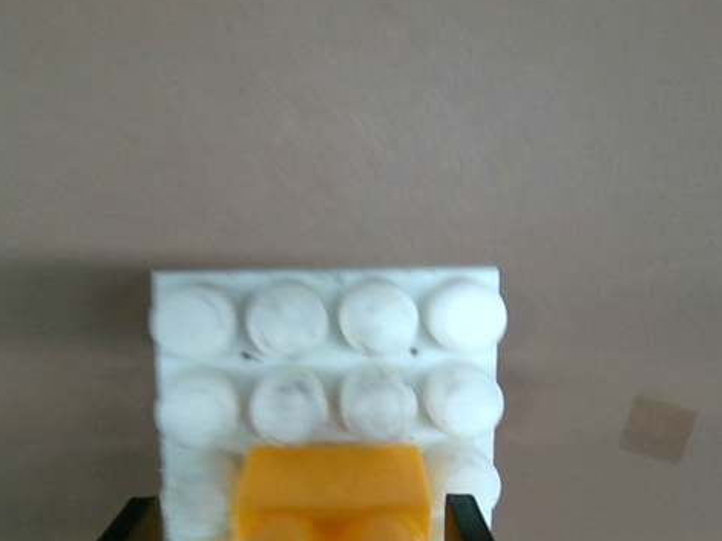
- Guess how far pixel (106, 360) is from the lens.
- Approximately 8.6 in
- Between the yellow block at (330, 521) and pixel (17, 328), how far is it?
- Approximately 5.3 in
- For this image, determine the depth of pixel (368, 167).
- Approximately 8.7 in
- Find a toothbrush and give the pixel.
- Not in the image
